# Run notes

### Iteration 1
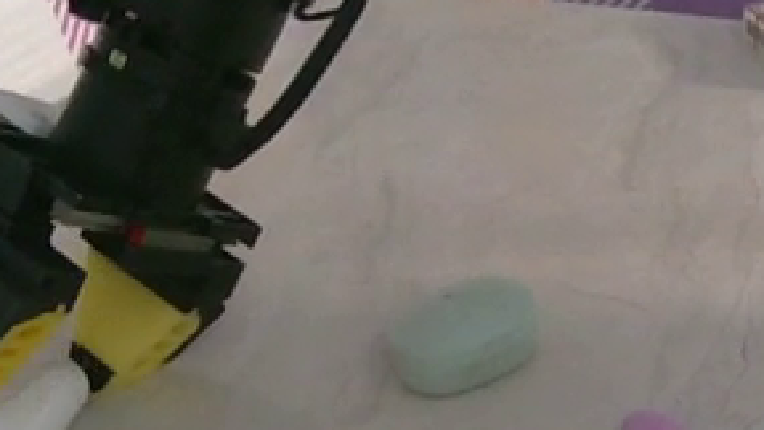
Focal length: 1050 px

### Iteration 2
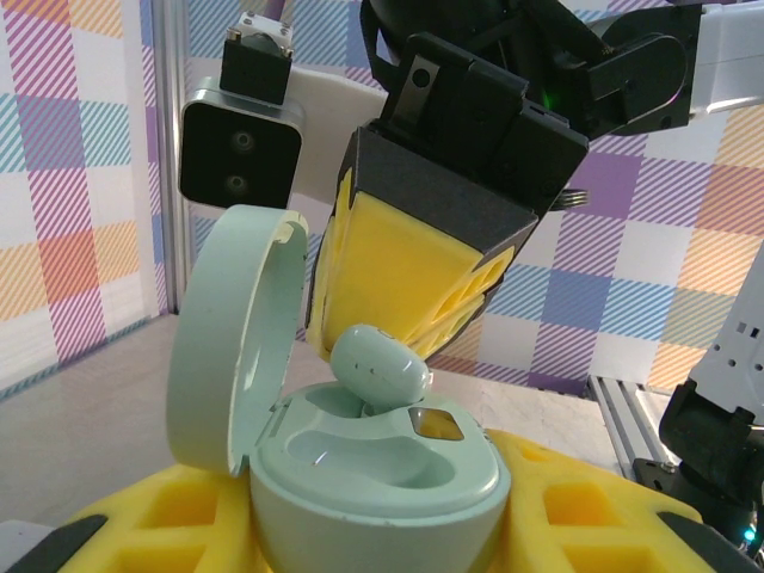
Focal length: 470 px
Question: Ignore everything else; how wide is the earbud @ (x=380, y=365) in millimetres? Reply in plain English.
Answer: Probably around 13 mm.

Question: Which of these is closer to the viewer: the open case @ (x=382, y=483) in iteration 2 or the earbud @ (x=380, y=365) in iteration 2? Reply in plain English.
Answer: I'd say the open case.

